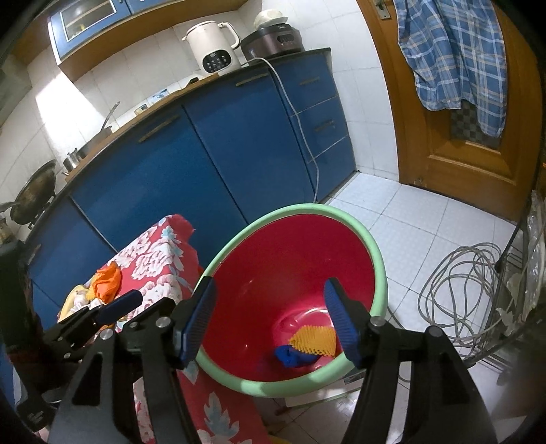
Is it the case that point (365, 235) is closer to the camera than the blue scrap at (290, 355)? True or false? true
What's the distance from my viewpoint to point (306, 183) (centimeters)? 98.3 centimetres
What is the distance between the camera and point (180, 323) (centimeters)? 7.4 centimetres
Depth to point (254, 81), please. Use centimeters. 65.0 centimetres
